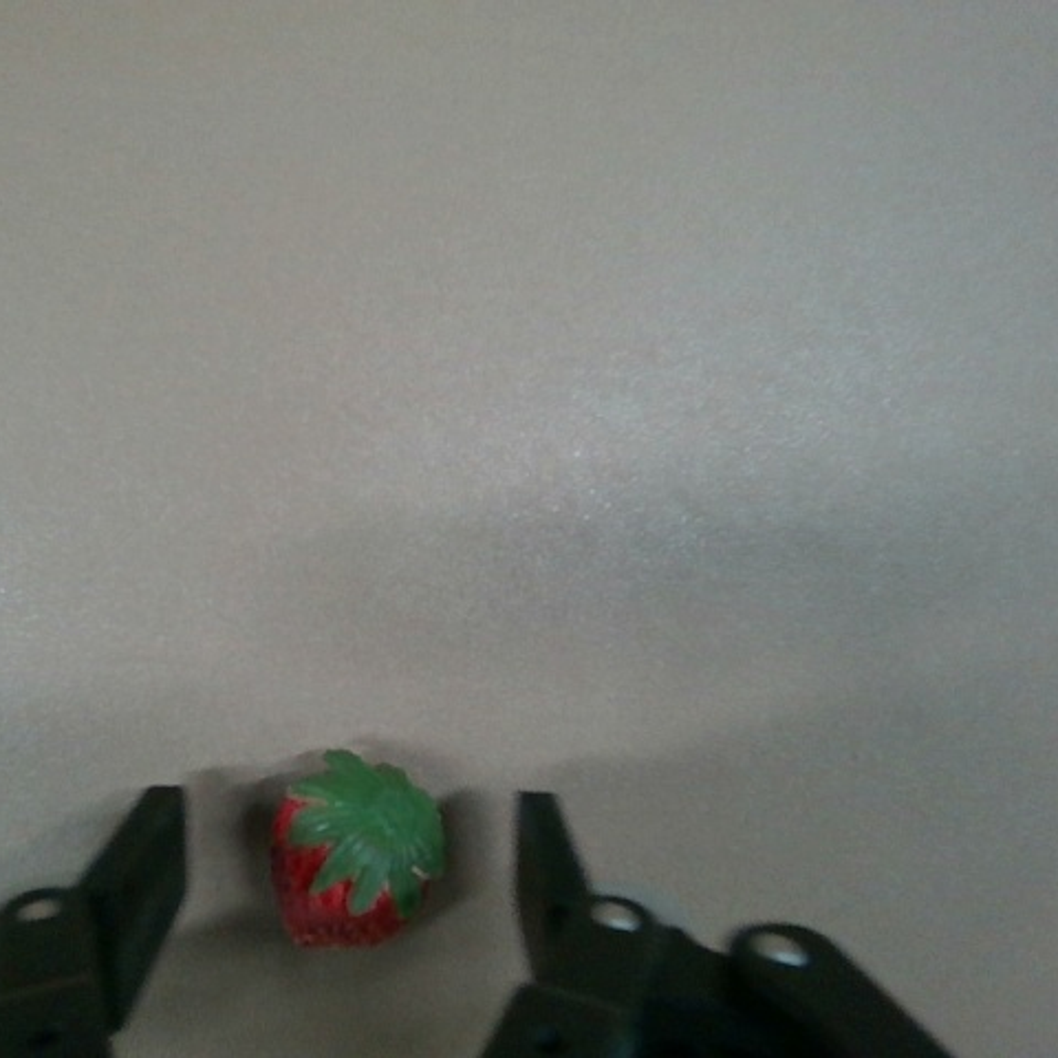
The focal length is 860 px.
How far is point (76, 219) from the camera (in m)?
0.17
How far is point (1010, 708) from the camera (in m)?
0.19
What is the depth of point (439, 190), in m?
0.18
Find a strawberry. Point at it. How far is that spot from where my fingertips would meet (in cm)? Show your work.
Where the fingertips would meet: pixel (350, 861), depth ≈ 16.4 cm
Strawberry: pixel (355, 843), depth ≈ 14.7 cm
Forward = object depth − fingertip depth = 14.7 − 16.4 = -1.7 cm
Right of the fingertips ≈ 0.2 cm
Down from the fingertips ≈ -1.0 cm
Distance = √(forward² + right² + down²) = √((-1.7)² + 0.2² + (-1.0)²) = 2.0 cm
